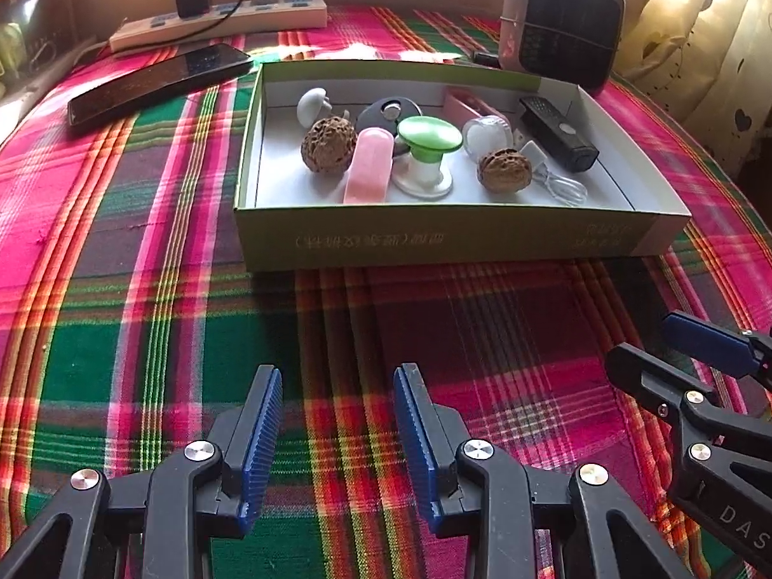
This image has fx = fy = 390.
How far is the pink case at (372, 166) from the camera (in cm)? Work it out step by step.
Real size ~ 1.8 cm
Endpoints: (350, 163), (390, 170)
Size in pixels = sqrt((390 - 350)**2 + (170 - 163)**2) = 41 px
Distance = focal length * real size / size in pixels = 390 * 1.8 / 41 = 17.1 cm
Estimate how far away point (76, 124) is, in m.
0.232
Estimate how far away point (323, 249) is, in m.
0.153
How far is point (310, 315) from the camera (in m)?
0.153
